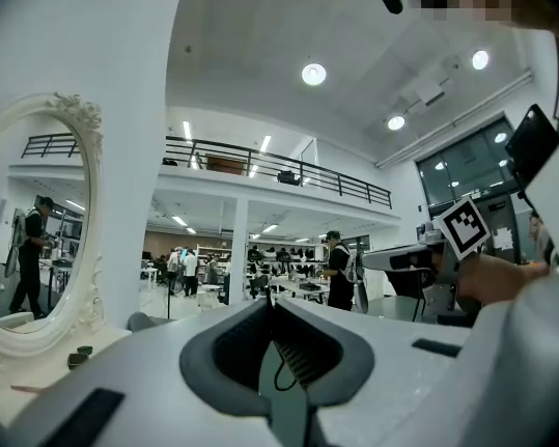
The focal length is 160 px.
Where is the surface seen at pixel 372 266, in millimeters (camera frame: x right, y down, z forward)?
(155, 70, 236)

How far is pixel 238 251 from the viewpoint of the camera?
2780 millimetres

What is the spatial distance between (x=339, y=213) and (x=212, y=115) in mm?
5310

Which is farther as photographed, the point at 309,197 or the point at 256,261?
the point at 309,197

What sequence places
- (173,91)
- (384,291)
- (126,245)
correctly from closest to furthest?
(126,245), (173,91), (384,291)

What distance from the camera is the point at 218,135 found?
5.370m

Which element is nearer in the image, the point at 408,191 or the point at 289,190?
the point at 289,190

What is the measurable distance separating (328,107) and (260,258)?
4850 mm

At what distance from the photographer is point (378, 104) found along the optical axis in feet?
12.346

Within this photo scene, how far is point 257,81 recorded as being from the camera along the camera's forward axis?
328.4cm

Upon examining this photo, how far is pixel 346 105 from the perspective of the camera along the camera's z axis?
3979 mm

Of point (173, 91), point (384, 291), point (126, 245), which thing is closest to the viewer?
point (126, 245)

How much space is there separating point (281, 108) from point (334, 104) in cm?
169.9

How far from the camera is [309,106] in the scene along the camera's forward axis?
13.168 ft

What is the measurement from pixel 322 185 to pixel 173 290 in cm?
583.4

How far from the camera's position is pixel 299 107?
3.932 meters

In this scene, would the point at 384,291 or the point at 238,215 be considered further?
the point at 384,291

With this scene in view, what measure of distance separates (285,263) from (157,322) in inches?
106.97

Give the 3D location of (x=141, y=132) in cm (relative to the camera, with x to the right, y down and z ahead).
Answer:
(-74.0, -50.1, 59.2)

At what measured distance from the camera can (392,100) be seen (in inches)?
137.76

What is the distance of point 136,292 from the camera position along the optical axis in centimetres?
74.0

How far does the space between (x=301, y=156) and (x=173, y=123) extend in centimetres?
496.4

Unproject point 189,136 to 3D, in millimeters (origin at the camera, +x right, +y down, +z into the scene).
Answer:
(-3305, -3258, 4800)
